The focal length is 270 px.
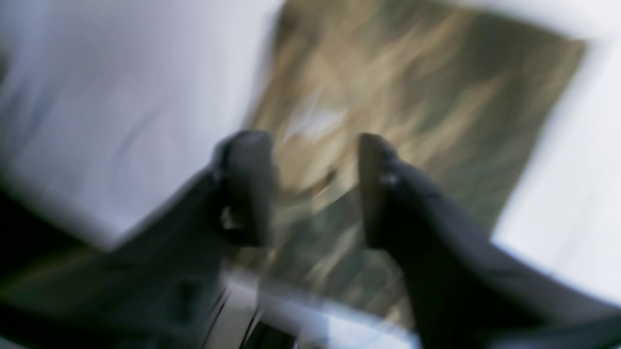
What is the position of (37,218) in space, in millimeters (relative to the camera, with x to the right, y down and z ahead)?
(-312, 50, 298)

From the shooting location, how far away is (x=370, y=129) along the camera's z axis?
0.235 metres

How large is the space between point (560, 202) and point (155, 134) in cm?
38.0

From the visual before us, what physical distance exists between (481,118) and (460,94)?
0.087ft

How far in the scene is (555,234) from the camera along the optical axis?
0.231 m

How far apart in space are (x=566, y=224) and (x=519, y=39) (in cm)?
16.3

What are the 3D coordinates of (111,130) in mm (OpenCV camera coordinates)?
(-206, -46, 272)

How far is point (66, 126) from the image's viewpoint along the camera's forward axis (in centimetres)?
27.7

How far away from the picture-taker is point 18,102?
0.280 metres

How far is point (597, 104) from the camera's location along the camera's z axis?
0.213m

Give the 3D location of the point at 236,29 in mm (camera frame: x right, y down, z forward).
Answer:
(-68, -132, 241)

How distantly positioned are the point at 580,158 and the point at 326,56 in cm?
23.1

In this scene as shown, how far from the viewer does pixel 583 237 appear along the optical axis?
8.97 inches

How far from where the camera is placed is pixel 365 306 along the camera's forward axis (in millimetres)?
259

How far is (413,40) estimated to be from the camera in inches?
8.75

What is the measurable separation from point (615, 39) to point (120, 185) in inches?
18.34

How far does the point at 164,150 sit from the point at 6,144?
0.630 feet

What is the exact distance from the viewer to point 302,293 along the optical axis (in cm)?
26.6
